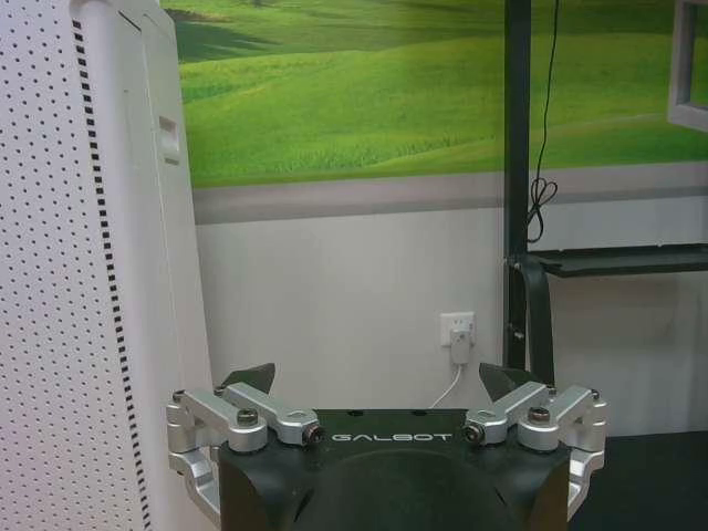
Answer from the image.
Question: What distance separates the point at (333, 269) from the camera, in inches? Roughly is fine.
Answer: 42 inches.

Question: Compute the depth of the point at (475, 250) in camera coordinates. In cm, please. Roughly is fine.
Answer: 107 centimetres.

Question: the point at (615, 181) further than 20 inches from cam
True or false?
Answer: True.

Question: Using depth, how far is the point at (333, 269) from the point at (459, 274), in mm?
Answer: 311 millimetres.

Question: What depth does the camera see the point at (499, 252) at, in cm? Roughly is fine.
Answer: 107 centimetres.

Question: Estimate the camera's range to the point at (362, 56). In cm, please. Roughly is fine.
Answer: 98 centimetres.

